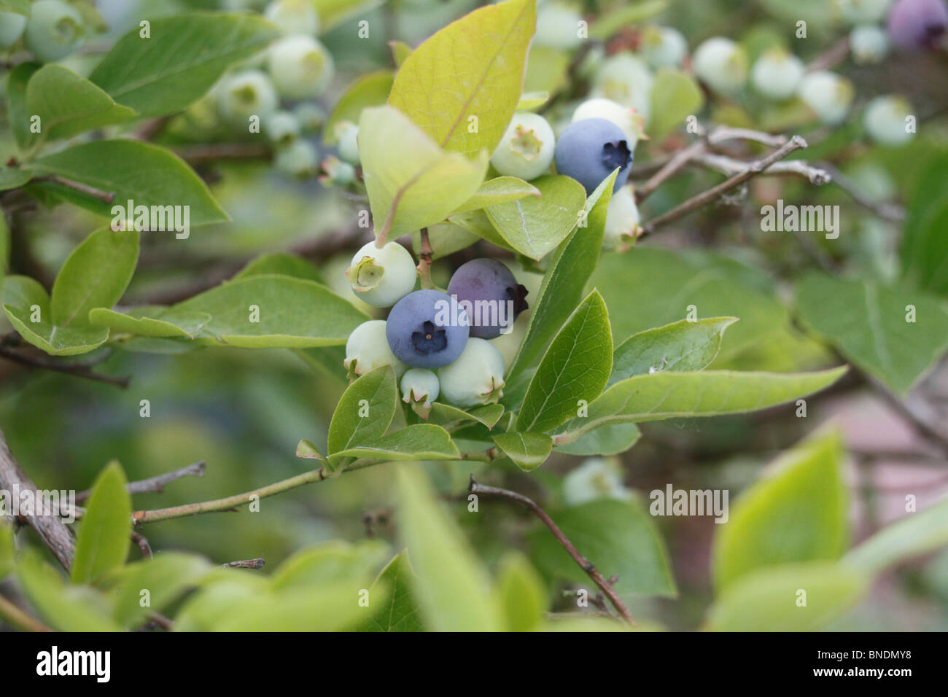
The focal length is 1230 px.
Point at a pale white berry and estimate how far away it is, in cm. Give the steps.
Pixel: (474, 375)
Endpoints: (451, 403), (496, 346)
Size in the image = √((496 − 451)² + (403 − 346)²) = 73 px
Physical size ≈ 1.2 cm
Distance = focal length × physical size ÷ size in the image = 1230 × 1.2 ÷ 73 = 20.2 cm
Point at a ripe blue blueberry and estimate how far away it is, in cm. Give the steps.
Pixel: (426, 329)
Endpoints: (387, 321), (467, 337)
Size in the image = √((467 − 387)² + (337 − 321)²) = 82 px
Physical size ≈ 1.3 cm
Distance = focal length × physical size ÷ size in the image = 1230 × 1.3 ÷ 82 = 19.5 cm
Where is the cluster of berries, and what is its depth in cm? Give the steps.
Pixel: (434, 327)
Endpoints: (347, 278), (502, 358)
Size in the image = √((502 − 347)² + (358 − 278)²) = 174 px
Physical size ≈ 2.9 cm
Distance = focal length × physical size ÷ size in the image = 1230 × 2.9 ÷ 174 = 20.5 cm
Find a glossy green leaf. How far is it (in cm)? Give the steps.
Pixel: (697, 394)
Endpoints: (563, 429), (844, 372)
Size in the image = √((844 − 563)² + (429 − 372)²) = 287 px
Physical size ≈ 4.2 cm
Distance = focal length × physical size ÷ size in the image = 1230 × 4.2 ÷ 287 = 18.0 cm
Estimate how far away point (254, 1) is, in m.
0.323
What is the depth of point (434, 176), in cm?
17.5
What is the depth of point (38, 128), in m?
0.238
